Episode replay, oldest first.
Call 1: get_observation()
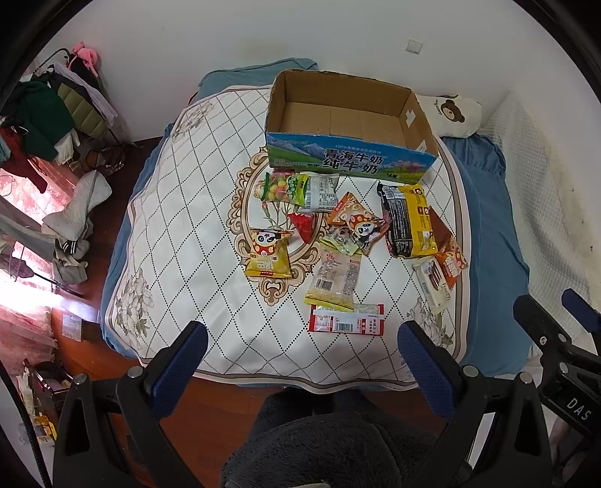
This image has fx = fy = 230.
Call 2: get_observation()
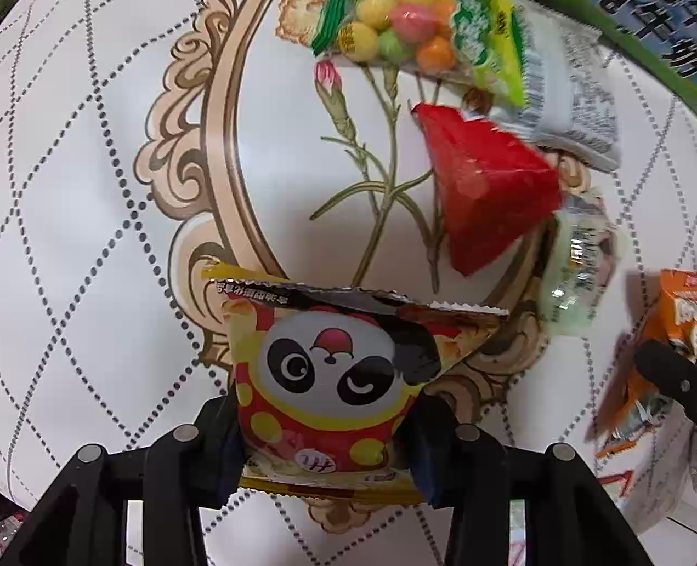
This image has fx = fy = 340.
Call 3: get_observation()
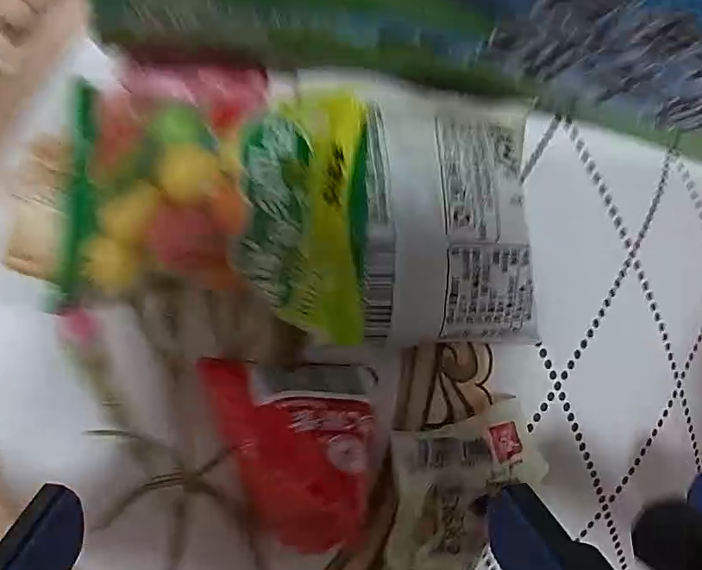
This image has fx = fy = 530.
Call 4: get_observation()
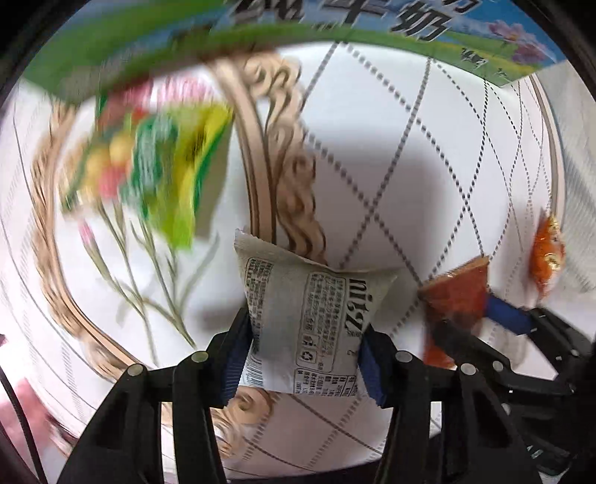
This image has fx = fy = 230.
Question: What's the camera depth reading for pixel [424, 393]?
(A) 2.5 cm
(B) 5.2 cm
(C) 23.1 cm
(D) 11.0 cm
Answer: (B)

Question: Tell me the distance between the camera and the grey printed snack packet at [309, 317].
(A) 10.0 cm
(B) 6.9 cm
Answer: (A)

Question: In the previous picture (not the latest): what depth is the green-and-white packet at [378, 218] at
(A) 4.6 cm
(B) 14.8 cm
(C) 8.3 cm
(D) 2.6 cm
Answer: (B)

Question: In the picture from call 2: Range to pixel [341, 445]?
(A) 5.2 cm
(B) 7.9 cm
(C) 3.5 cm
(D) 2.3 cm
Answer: (B)

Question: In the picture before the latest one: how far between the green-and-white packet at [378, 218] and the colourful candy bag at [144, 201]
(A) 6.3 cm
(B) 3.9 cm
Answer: (A)

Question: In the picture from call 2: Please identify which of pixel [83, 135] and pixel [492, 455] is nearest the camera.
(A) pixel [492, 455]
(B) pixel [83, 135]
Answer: (A)

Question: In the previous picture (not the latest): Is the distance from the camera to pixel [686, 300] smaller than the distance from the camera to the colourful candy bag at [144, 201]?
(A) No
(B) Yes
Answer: (A)

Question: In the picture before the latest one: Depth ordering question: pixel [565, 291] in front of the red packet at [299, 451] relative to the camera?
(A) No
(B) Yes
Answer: (A)

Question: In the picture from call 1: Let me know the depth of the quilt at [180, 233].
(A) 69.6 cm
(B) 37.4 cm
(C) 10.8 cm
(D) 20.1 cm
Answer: (B)

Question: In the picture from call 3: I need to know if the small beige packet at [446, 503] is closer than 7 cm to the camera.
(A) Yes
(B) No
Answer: (B)

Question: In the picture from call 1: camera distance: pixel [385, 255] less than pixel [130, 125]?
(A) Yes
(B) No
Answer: (A)

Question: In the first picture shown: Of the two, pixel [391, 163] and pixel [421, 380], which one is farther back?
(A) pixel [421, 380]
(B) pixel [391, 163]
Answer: (B)

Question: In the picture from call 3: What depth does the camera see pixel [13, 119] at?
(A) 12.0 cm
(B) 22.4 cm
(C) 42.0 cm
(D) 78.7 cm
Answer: (A)

